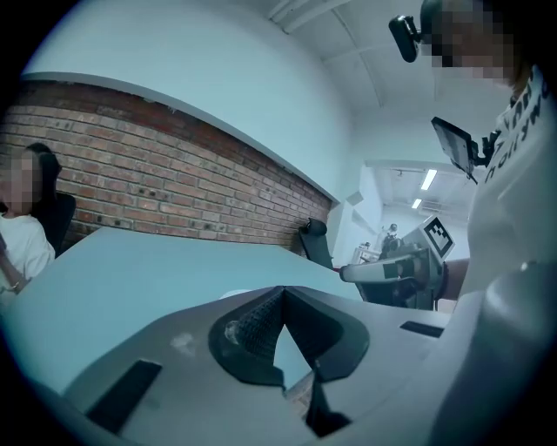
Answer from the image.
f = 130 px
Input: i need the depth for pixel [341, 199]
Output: 171.1cm, roughly.
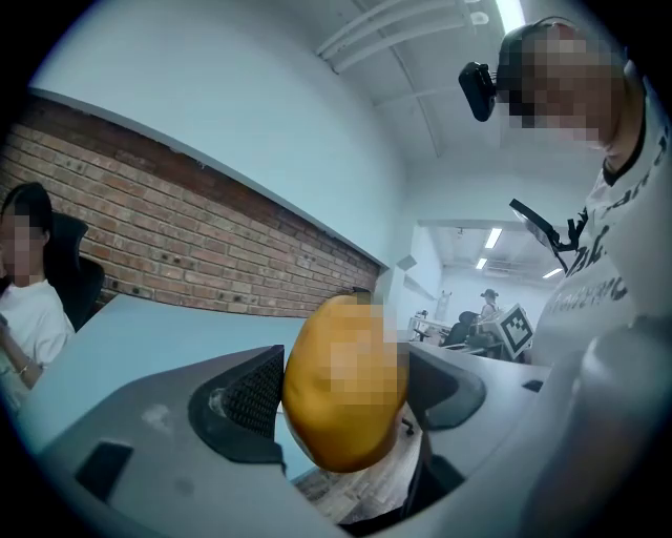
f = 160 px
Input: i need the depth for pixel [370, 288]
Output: 184.7cm, roughly.
